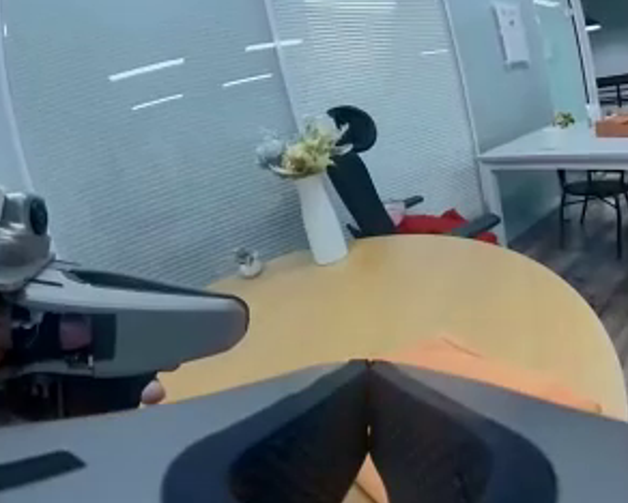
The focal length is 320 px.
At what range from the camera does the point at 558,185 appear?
2243 millimetres

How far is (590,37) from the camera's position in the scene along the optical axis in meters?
2.315

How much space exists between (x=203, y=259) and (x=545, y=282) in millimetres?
1228

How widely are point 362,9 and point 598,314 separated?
1911 mm

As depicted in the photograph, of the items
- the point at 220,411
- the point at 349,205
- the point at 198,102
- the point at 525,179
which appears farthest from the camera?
the point at 525,179

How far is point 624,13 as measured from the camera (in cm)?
187.3

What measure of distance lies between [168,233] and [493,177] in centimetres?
159.1

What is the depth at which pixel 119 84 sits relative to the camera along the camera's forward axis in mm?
1072

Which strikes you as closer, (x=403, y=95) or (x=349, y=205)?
(x=349, y=205)

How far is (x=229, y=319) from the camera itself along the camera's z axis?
0.498 ft

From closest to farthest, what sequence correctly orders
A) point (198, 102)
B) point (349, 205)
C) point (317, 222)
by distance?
point (317, 222), point (349, 205), point (198, 102)

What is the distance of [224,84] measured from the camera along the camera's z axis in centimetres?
121.7

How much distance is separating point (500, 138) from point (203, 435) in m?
2.343

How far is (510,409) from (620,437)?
27 millimetres

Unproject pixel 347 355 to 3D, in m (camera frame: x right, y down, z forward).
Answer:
(0.047, 0.158, 0.486)

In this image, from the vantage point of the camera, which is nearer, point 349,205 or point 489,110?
point 349,205

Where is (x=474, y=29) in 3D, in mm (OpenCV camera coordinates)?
(993, -1425, 1608)

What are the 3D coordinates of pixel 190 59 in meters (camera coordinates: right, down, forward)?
(-0.518, -0.740, 1.141)

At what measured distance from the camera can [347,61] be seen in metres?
1.375

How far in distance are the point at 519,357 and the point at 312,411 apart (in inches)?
14.90

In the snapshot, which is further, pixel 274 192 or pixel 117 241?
pixel 274 192

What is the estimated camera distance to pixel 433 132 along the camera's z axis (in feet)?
5.408

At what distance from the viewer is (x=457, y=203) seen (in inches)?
71.28
